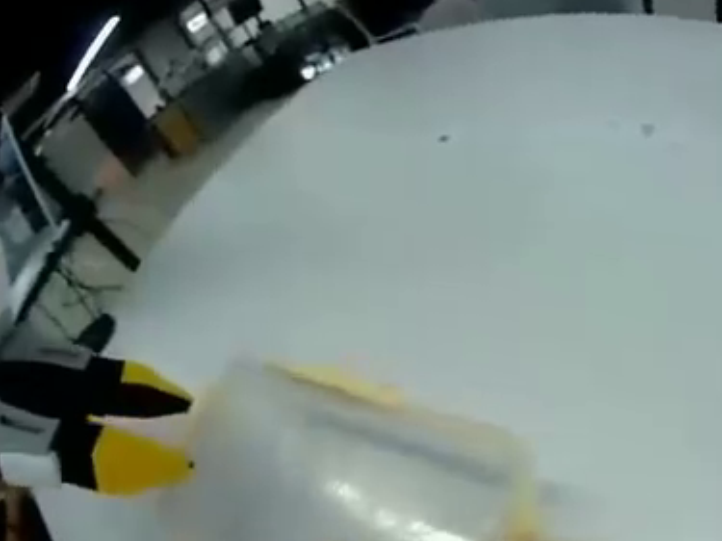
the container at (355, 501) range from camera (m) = 0.20
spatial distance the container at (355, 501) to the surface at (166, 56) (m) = 5.57
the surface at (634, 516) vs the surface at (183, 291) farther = surface at (183, 291)
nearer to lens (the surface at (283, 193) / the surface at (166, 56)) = surface at (283, 193)
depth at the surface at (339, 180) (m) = 0.47
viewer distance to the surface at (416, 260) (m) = 0.31
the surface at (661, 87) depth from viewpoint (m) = 0.36
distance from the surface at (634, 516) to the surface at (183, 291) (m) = 0.49
